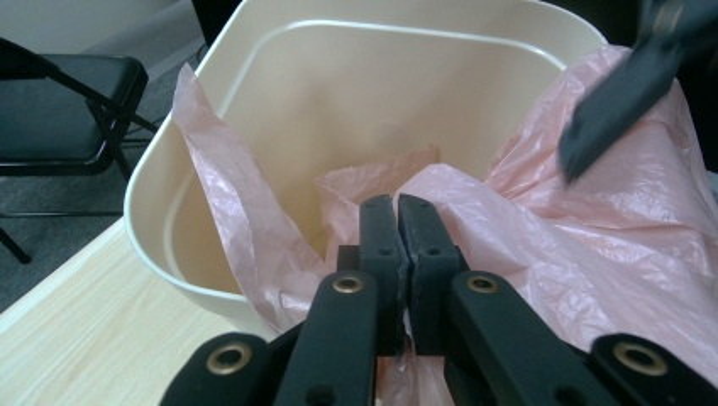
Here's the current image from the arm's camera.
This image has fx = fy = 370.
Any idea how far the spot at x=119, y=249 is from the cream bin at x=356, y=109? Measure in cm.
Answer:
34.7 centimetres
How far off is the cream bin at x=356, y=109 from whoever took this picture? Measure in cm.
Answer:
24.5 centimetres
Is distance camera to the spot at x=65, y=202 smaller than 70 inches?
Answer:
Yes
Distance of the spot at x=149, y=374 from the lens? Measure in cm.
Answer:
34.8 centimetres
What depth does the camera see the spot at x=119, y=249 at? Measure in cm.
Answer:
42.1 centimetres
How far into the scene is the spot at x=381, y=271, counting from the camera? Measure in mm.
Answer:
78 millimetres
